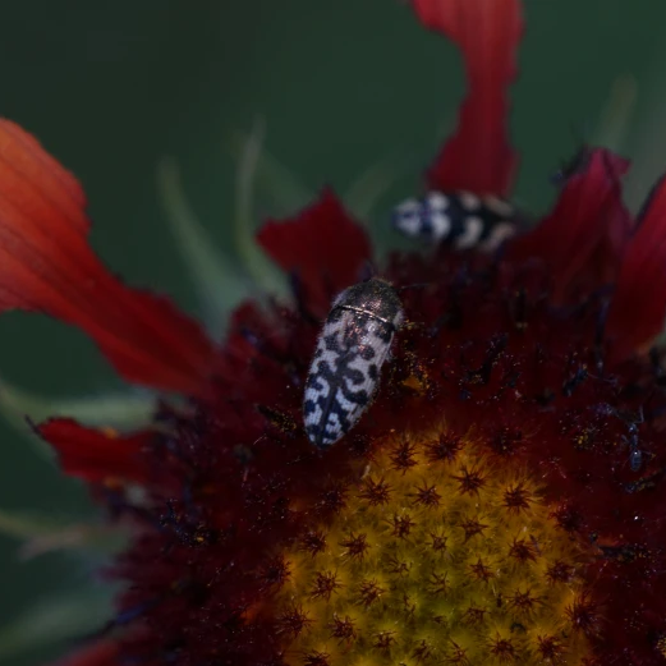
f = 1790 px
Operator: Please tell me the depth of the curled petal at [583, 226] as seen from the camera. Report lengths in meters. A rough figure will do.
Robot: 0.07 meters.
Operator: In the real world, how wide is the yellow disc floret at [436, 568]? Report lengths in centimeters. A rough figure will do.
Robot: 1 centimeter.
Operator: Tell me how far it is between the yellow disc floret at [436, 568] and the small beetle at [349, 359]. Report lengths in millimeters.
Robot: 8 millimeters.
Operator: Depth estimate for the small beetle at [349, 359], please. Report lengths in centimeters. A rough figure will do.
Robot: 7 centimeters.
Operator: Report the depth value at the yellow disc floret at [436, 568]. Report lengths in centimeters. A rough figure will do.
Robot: 6 centimeters.
